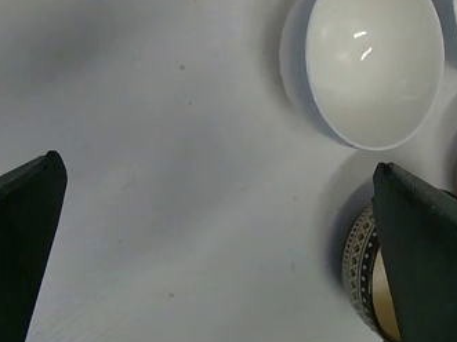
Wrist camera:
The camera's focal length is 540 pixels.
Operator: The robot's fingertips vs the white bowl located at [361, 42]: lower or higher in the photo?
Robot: Lower.
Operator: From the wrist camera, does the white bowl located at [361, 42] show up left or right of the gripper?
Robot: Right.
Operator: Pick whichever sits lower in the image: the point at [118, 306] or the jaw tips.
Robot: The point at [118, 306].
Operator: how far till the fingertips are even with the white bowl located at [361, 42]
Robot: Approx. 201 mm.
